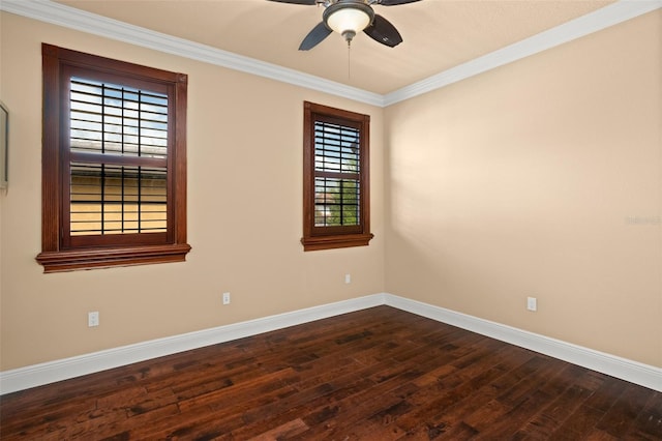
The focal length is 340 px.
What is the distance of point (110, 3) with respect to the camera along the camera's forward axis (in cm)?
254

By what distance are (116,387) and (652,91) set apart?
447cm

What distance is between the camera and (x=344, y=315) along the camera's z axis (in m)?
4.22

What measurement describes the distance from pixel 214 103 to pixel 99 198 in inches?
52.7

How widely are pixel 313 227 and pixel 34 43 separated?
2.89 metres

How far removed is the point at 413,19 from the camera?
273 cm

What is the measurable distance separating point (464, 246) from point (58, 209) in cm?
376

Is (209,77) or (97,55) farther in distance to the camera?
(209,77)

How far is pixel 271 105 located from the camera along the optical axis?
3707 millimetres

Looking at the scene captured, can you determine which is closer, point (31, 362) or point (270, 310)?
point (31, 362)

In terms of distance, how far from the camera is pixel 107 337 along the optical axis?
2809 mm

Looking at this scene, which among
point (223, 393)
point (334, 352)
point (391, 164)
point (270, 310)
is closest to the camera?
point (223, 393)

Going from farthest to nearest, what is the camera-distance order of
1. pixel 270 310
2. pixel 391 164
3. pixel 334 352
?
pixel 391 164 → pixel 270 310 → pixel 334 352

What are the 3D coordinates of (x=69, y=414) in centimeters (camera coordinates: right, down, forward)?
(-167, 124, 218)

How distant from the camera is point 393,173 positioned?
460 cm

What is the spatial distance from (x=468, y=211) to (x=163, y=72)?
3303 mm

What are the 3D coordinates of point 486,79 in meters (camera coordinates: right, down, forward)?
(1.60, -1.45, 3.51)

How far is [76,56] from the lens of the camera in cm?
269

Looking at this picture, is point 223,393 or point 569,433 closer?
point 569,433

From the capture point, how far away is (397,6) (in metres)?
2.57

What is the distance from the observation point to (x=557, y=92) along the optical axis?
297 centimetres

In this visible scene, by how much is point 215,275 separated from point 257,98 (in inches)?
73.8

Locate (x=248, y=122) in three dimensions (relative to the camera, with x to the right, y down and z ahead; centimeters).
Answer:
(-85, -101, 354)
